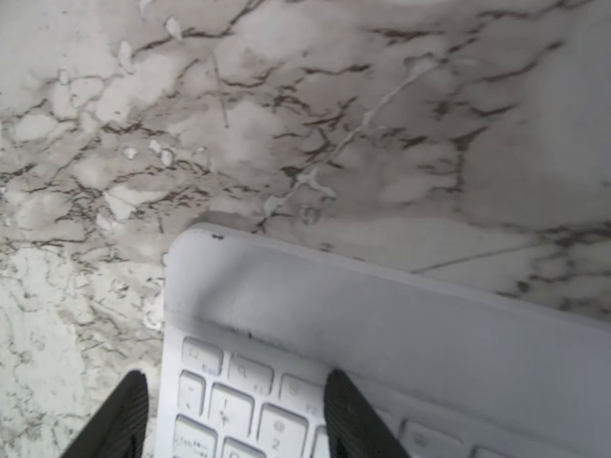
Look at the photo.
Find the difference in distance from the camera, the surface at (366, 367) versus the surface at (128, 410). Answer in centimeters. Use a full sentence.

Behind the surface at (128, 410), at a greater camera distance, sits the surface at (366, 367), by 2.5 cm.

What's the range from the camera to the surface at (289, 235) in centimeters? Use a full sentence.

The camera sees the surface at (289, 235) at a depth of 10.1 cm.

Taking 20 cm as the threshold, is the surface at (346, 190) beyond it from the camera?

No.

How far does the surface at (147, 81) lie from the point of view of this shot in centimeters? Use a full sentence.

Relative to the camera, the surface at (147, 81) sits at a depth of 9.6 cm.

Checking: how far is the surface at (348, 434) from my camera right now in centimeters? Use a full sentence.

From the lens, the surface at (348, 434) is about 8.4 cm away.

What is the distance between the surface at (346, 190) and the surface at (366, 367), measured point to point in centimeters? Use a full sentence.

The vector from the surface at (346, 190) to the surface at (366, 367) has a length of 4.6 cm.

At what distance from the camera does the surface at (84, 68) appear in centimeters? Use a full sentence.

The surface at (84, 68) sits 9.8 cm from the camera.

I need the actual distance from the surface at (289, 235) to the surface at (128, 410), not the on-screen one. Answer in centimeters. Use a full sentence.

A straight line from the surface at (289, 235) to the surface at (128, 410) would be 5.9 cm long.

